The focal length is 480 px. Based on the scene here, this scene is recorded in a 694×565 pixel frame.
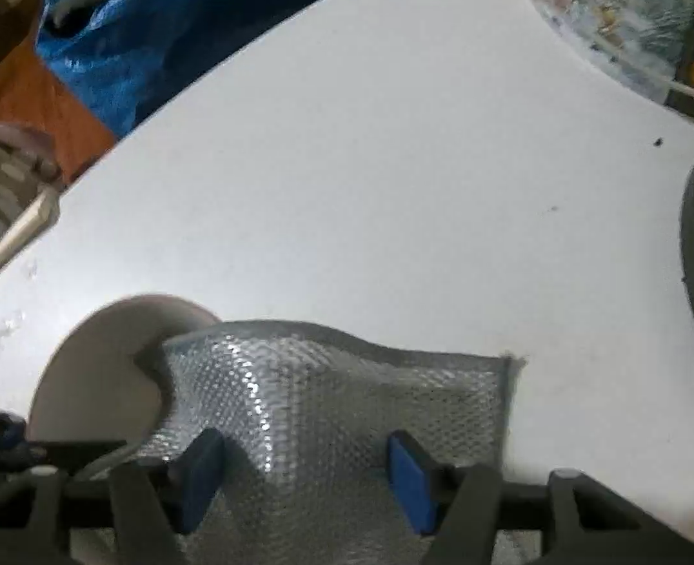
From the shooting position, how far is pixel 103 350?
0.172 meters

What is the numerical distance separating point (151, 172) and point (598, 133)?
0.260 m

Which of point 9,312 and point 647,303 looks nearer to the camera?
point 647,303

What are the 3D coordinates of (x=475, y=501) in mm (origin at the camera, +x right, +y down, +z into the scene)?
(24, 38, 77)

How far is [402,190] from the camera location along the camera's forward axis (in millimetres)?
229

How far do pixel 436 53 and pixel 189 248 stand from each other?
18.1 cm

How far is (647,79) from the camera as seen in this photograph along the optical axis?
201 millimetres

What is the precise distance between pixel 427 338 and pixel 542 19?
0.214 meters

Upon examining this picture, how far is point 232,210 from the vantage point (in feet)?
0.826

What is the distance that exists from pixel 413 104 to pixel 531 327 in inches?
5.24

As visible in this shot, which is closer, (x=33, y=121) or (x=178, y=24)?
(x=178, y=24)

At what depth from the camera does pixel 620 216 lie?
0.643 feet

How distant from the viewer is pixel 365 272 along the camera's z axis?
0.716 feet

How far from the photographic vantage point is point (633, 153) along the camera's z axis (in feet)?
0.672

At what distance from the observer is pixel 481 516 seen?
0.070 meters

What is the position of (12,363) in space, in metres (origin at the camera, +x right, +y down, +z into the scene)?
(-0.223, 0.051, 0.262)

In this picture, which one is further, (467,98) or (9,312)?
(9,312)
